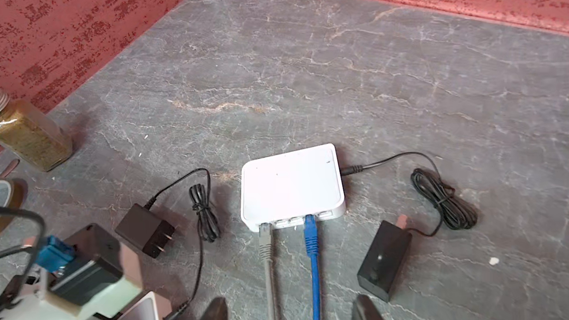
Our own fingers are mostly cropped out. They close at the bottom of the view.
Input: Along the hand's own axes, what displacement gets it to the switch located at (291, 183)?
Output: Right by 1.0 cm / down by 9.4 cm / forward by 20.1 cm.
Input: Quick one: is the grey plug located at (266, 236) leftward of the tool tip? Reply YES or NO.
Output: YES.
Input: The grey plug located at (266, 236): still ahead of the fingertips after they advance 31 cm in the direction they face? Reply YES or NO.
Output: NO.
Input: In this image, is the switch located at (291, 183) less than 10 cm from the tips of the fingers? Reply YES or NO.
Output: NO.
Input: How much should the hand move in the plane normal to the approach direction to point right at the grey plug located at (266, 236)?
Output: Left by 1.5 cm / down by 12.6 cm.
